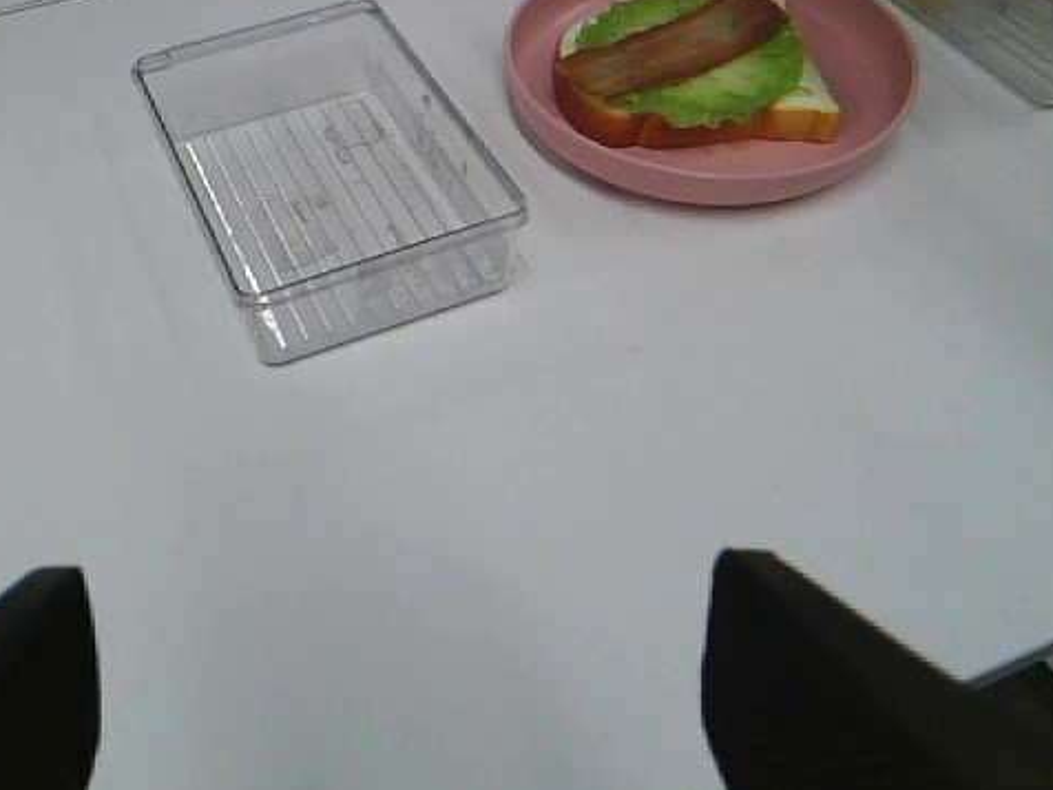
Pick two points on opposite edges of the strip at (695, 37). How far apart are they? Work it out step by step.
Physical size ~ 11.4 cm
Edges: (579, 86), (777, 4)
Size in the image = sqrt((777 - 579)**2 + (86 - 4)**2) = 214 px
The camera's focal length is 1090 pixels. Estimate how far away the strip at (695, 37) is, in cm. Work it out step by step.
Distance from the camera = focal length * physical size / size in the image = 1090 * 11.4 / 214 = 58.1 cm
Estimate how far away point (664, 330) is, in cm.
48.5
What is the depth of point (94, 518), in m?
0.429
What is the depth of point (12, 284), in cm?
51.8
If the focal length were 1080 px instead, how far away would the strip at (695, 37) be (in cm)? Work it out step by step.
Distance from the camera = focal length * physical size / size in the image = 1080 * 11.4 / 214 = 57.5 cm
